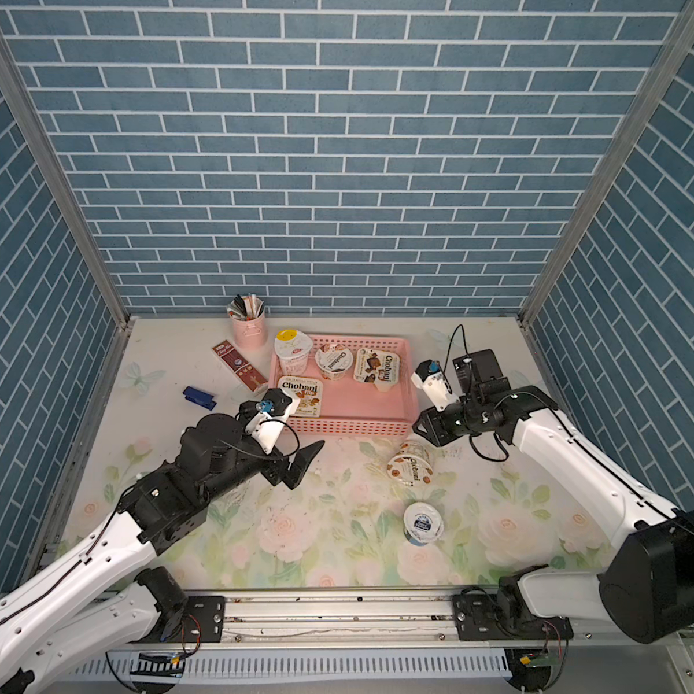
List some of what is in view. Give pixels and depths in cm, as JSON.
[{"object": "white yellow yogurt cup", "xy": [294, 347], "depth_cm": 102.6}, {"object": "small blue white yogurt cup", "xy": [423, 523], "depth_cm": 81.0}, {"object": "round Chobani yogurt dark", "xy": [332, 361], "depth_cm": 105.9}, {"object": "pens in cup", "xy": [240, 307], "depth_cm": 111.4}, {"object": "blue small eraser", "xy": [202, 398], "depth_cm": 103.3}, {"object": "pink pen cup", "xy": [253, 333], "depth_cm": 109.6}]
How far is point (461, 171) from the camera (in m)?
0.942
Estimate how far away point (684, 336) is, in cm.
75.3
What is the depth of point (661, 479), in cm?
80.1
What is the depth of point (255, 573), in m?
0.803
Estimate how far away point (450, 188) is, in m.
0.972
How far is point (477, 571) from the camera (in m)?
0.808
